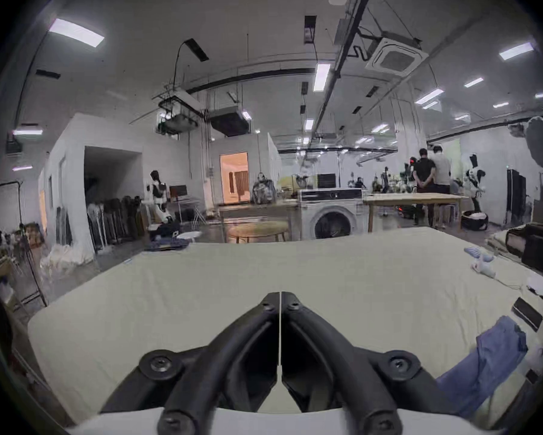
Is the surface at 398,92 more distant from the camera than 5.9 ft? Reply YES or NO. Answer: YES
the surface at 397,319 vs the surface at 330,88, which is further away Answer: The surface at 330,88
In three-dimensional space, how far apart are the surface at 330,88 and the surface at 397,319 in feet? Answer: Around 17.5 ft
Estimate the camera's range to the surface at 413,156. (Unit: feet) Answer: Around 15.6 ft
